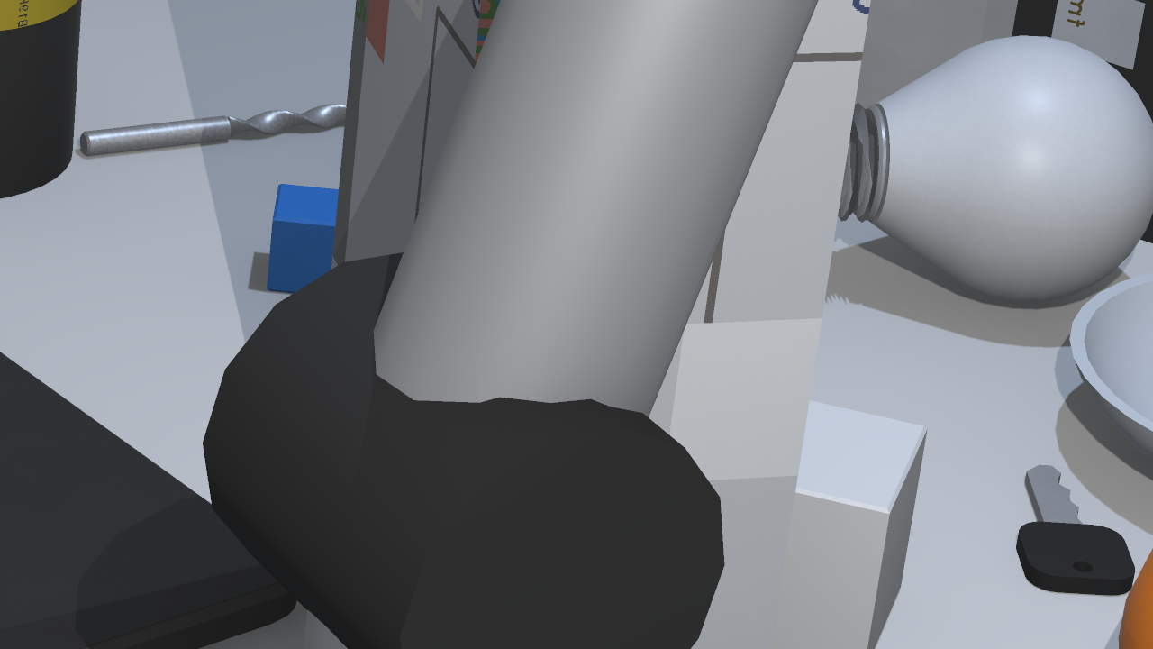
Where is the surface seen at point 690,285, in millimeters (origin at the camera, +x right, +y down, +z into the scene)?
(16, -6, 580)

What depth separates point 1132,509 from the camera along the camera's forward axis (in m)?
0.819

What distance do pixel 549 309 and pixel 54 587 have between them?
19.0 cm

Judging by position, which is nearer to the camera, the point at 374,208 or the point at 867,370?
the point at 374,208

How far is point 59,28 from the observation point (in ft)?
2.896

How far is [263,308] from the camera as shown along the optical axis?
0.856 metres

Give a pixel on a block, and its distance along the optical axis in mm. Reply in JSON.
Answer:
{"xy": [301, 236], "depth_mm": 857}

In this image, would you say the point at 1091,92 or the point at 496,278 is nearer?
the point at 496,278

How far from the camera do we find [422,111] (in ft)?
2.183

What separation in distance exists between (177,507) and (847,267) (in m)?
0.202

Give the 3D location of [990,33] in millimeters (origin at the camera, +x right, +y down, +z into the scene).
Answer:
(287, -201, 2827)

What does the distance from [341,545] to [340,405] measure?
21 mm

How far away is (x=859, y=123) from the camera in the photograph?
2.877ft

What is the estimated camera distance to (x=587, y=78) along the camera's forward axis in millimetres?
561

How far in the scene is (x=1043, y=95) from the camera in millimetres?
866

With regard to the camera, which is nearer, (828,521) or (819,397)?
(828,521)

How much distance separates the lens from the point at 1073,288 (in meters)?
0.881
